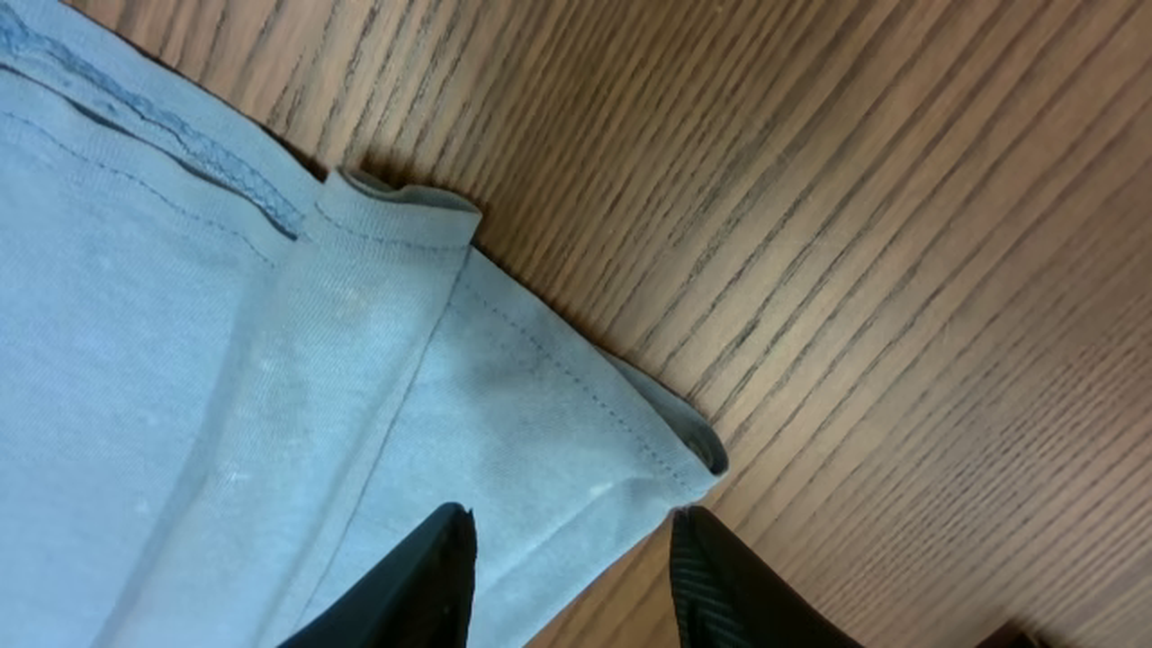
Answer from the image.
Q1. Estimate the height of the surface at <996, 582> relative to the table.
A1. 0.0cm

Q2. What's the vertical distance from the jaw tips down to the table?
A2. 6.4cm

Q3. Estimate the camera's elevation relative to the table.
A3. 13.5cm

